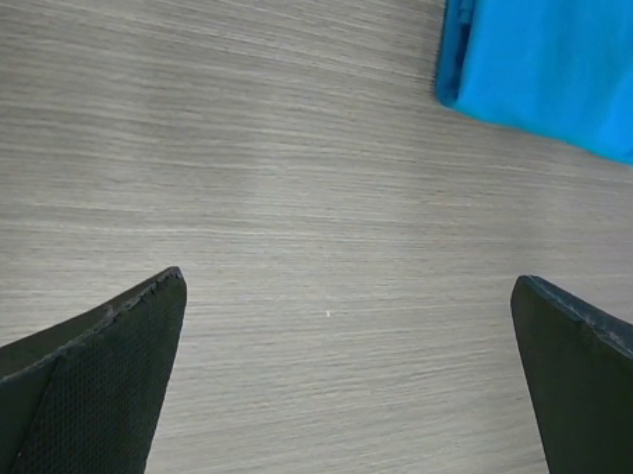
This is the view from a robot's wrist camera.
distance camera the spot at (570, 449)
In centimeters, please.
11 cm
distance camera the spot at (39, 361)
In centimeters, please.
9 cm
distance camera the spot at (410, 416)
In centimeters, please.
40 cm
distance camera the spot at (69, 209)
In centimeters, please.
28 cm
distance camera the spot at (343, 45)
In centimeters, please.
32 cm
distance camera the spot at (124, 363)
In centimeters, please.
11 cm
